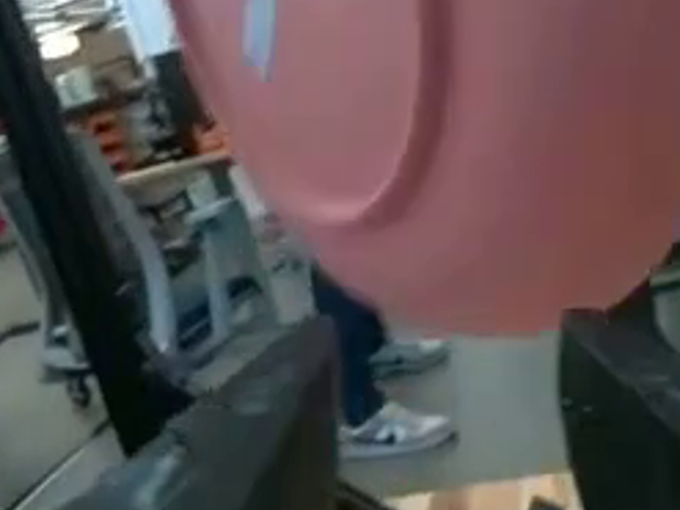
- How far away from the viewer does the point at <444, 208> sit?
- around 16.6 cm
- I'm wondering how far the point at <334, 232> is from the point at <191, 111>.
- around 364.5 cm
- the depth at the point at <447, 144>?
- around 15.7 cm
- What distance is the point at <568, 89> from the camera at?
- around 13.8 cm
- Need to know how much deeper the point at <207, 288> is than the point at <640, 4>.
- around 258.7 cm
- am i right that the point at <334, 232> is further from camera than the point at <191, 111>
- no
